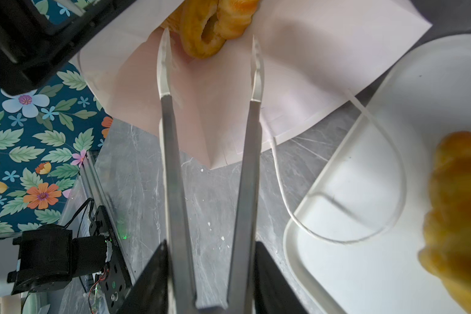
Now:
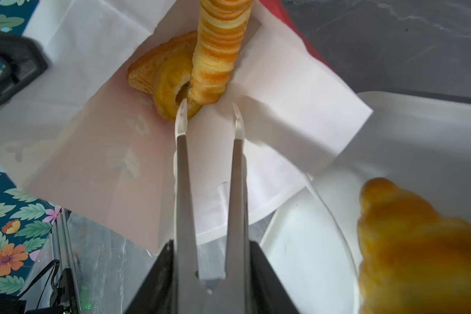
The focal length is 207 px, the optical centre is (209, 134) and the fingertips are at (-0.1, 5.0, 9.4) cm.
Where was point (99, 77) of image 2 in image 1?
[166, 8]
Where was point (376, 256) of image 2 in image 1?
[455, 208]
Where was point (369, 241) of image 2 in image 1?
[447, 193]
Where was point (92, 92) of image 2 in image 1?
[158, 23]
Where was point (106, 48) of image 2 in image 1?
out of view
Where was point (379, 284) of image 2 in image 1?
[456, 232]
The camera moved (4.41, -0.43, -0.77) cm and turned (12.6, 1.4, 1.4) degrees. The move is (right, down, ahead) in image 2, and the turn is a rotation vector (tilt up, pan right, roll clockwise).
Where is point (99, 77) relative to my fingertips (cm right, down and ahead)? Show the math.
Same point in image 1: (166, 8)
Lens distortion: small
With the camera's turn undone = (166, 8) rotated by (-12.6, -1.4, -1.4) degrees = (163, 64)
Parallax in x = 163 - 99 = 64 px
Pixels from centre = 163 - 209 = -46 px
Depth = (focal length * move right - pixels from centre * move ahead) / parallax = (207 * 4.41 - (-46) * (-0.77)) / 64 = (912.87 - 35.42) / 64 = 877.45 / 64 = 13.7 cm
Right of the camera ≈ -7.4 cm
Down from the camera ≈ -3.6 cm
From the fingertips = (right, down, depth) - fingertips = (-7.4, -3.6, 13.7) - (-0.1, 5.0, 9.4) = (-7.3, -8.6, 4.3) cm
Between the fingers? no
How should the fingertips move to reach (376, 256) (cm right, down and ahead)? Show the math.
Same point in image 1: (455, 208)
Lens distortion: small
With the camera's turn undone = (455, 208) rotated by (-12.6, -1.4, -1.4) degrees = (471, 255)
Parallax in x = 471 - 376 = 95 px
Pixels from centre = 471 - 209 = 262 px
Depth = (focal length * move right - pixels from centre * move ahead) / parallax = (207 * 4.41 - 262 * (-0.77)) / 95 = (912.87 - (-201.74)) / 95 = 1114.61 / 95 = 11.7 cm
Right of the camera ≈ 9.4 cm
Down from the camera ≈ 6.5 cm
From the fingertips = (right, down, depth) - fingertips = (9.4, 6.5, 11.7) - (-0.1, 5.0, 9.4) = (9.5, 1.5, 2.3) cm
Between the fingers? no
